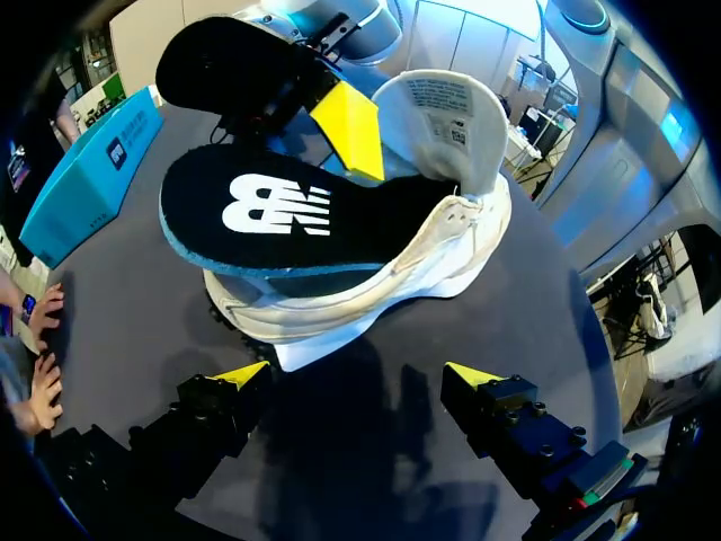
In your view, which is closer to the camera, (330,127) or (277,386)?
(330,127)

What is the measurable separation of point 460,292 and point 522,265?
0.106m

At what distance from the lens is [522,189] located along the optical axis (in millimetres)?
297

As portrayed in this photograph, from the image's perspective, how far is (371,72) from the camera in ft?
1.625

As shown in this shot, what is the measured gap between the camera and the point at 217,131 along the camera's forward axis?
0.321 meters

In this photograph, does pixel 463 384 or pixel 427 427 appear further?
pixel 427 427

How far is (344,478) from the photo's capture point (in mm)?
132

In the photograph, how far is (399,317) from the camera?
195 millimetres

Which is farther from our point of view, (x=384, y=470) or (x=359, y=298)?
(x=384, y=470)

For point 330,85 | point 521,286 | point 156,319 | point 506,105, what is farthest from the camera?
point 506,105

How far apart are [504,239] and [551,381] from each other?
173mm

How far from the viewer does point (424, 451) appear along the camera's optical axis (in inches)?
5.70

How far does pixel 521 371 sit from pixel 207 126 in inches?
24.34

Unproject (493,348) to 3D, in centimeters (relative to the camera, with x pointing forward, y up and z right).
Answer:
(18.6, -6.7, 12.4)

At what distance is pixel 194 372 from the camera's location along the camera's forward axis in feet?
0.514

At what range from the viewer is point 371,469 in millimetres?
137

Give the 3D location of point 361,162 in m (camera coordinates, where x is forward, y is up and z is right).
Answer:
(0.081, 0.042, 0.001)

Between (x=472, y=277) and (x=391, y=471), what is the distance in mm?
177

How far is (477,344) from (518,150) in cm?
221.9

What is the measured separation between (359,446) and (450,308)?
0.140 metres

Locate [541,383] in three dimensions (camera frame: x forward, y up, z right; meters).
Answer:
(0.169, -0.109, 0.184)

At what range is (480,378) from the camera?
0.276 feet

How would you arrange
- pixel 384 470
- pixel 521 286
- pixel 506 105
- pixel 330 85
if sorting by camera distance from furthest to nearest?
pixel 506 105
pixel 521 286
pixel 384 470
pixel 330 85
